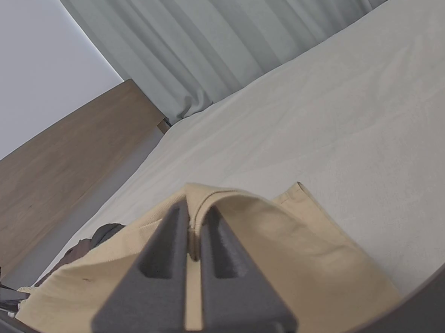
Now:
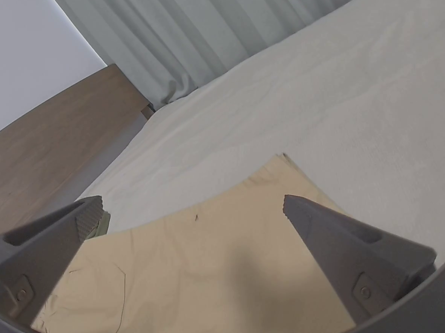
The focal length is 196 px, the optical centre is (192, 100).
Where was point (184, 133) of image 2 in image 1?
[203, 152]
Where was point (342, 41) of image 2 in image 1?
[354, 65]
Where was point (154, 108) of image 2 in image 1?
[170, 123]
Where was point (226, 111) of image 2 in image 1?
[244, 133]
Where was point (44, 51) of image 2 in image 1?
[62, 67]
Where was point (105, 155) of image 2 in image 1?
[123, 169]
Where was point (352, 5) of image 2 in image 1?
[364, 23]
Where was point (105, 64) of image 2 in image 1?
[121, 79]
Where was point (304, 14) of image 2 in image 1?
[316, 30]
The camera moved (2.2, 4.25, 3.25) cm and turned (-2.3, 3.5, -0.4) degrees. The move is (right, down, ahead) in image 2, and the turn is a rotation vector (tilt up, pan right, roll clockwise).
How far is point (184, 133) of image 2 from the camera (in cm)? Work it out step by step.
In image 1: (203, 152)
Lens distortion: small
Corrected for the turn = (203, 152) rotated by (2.3, -3.5, 0.4) degrees = (191, 144)
Shift in y = 144 - 133 = 11 px
Pixels from centre = 144 - 100 = 44 px
Depth = (focal length × move down - pixels from centre × move ahead) / shift = (196 × 4.25 - 44 × 3.25) / 11 = (833 - 143) / 11 = 690 / 11 = 62.7 cm
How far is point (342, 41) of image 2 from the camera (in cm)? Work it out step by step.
In image 1: (354, 65)
Lens distortion: too large to triangulate
Depth ≈ 41.4 cm
